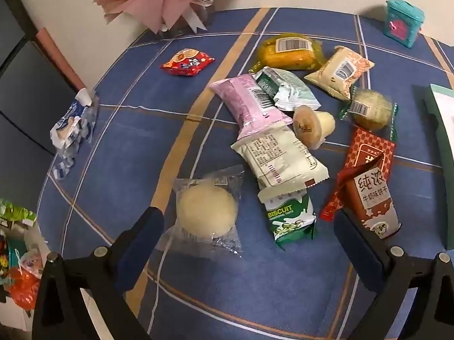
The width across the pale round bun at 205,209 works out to 2.3 in.
